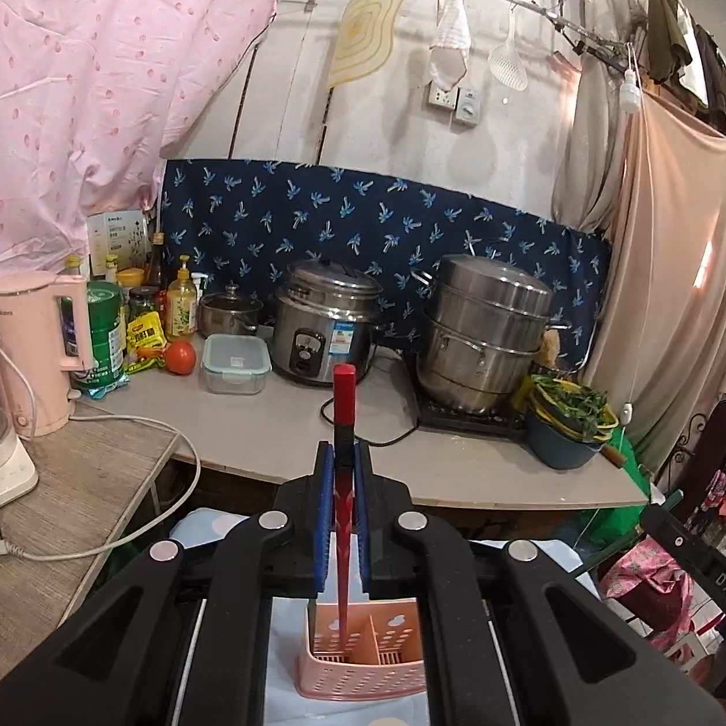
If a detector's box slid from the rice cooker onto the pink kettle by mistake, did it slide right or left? left
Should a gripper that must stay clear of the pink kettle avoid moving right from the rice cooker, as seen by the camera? no
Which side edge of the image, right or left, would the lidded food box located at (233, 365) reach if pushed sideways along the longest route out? right
